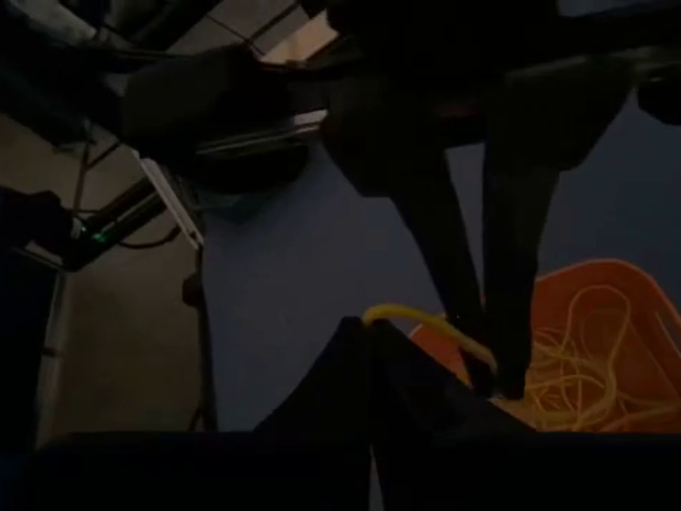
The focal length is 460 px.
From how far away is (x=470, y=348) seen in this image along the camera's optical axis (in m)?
0.122

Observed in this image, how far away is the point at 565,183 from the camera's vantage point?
0.370m

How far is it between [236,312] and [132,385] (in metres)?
1.556

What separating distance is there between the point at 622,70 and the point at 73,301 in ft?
8.852

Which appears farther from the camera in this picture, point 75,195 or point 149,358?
point 75,195

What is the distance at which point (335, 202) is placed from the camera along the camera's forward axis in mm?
490

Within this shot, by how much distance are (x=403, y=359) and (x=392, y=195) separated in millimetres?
58

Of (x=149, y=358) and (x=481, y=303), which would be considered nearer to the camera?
(x=481, y=303)

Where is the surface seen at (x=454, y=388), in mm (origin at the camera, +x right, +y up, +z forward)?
(17, -20, 70)

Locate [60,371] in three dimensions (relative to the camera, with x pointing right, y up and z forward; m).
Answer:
(-1.343, -0.553, 2.127)

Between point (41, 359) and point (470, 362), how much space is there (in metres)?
2.595

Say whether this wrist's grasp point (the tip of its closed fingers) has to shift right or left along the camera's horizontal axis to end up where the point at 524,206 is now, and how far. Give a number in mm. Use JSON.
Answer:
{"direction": "right", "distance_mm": 40}

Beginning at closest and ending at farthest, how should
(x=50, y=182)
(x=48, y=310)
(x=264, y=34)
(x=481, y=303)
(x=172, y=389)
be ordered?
(x=481, y=303) → (x=264, y=34) → (x=172, y=389) → (x=48, y=310) → (x=50, y=182)

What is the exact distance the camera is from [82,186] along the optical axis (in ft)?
9.281

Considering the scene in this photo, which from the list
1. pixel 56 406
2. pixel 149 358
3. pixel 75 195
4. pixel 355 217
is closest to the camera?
pixel 355 217

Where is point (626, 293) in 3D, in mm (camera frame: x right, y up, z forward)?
(172, -23, 280)

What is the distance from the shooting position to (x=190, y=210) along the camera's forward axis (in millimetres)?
577

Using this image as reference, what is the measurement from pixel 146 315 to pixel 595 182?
192.4 cm

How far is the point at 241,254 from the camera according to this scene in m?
0.531

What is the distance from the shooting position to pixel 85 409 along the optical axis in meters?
1.885

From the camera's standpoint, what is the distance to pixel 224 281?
0.524m

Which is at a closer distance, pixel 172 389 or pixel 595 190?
pixel 595 190

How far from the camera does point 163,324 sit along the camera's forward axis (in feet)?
6.114

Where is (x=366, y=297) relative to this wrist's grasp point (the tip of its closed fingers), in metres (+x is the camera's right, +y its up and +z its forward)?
(0.016, -0.019, 0.309)

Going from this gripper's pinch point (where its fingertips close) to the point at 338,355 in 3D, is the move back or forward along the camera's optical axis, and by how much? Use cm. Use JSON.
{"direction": "back", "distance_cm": 2.7}

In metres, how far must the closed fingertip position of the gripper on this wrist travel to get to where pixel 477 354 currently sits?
0.033

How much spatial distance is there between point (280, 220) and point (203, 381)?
0.193m
